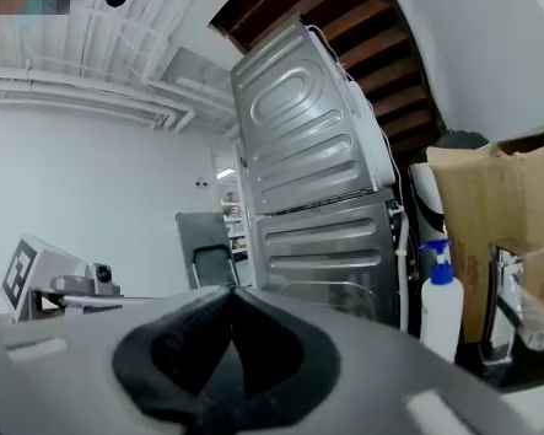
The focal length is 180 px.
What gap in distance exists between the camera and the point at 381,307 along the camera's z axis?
1.771ft

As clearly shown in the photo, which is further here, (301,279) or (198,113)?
(198,113)

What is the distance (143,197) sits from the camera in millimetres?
1653

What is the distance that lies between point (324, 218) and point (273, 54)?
29.78 inches

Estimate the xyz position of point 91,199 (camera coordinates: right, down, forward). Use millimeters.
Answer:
(-1700, -130, 1242)

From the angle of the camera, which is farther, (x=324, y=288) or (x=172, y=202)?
(x=172, y=202)

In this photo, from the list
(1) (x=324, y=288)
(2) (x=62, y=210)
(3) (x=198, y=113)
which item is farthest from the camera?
(3) (x=198, y=113)

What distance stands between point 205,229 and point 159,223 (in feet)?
1.730

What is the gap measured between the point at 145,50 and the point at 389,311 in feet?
8.113

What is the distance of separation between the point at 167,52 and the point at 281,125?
1438 mm

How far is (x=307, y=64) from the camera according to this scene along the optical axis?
0.596m

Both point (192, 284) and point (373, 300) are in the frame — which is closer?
point (373, 300)

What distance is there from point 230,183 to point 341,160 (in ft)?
7.259

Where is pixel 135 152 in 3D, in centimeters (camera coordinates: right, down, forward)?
(-151.8, -71.6, 163.8)

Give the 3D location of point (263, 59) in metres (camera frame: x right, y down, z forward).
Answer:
(-0.009, -0.745, 0.703)

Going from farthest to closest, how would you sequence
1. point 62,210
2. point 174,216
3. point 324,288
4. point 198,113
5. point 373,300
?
point 198,113
point 174,216
point 62,210
point 324,288
point 373,300

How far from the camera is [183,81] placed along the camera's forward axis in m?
1.366

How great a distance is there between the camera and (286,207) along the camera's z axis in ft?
2.357

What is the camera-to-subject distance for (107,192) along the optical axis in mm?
1370

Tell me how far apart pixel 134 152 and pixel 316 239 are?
6.870ft

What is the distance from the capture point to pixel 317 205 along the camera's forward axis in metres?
0.649

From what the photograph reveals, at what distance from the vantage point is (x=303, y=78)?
0.614m

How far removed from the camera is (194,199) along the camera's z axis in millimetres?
2153
